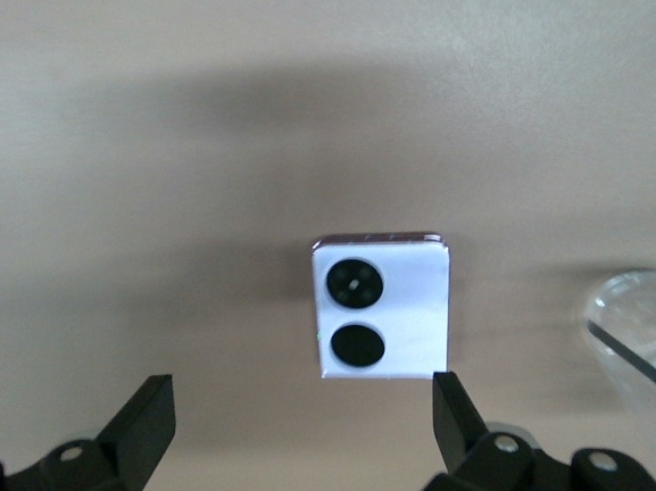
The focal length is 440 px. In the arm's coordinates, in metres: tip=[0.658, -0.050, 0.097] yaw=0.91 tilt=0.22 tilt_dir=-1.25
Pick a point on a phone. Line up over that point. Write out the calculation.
Phone: pixel (381, 283)
Going straight down, the gripper lands at: (331, 277)
Error right in the image ~ 0.028 m
Error up in the image ~ -0.004 m
Image right, in the arm's axes = (cos(yaw), sin(yaw)) = (cos(0.91), sin(0.91)) = (0.614, 0.790)
Image up, in the arm's axes = (-sin(yaw), cos(yaw)) = (-0.790, 0.614)
Move = error right * image right + error up * image up = 0.028 * (0.614, 0.790) + (-0.004) * (-0.790, 0.614) = (0.020, 0.020) m
New position = tip + move = (0.658, -0.050) + (0.020, 0.020) = (0.678, -0.030) m
Distance to move = sqrt(0.020**2 + 0.020**2) = 0.028 m
Lined up before the move (within 0.02 m)? 0.028 >= 0.02, so no
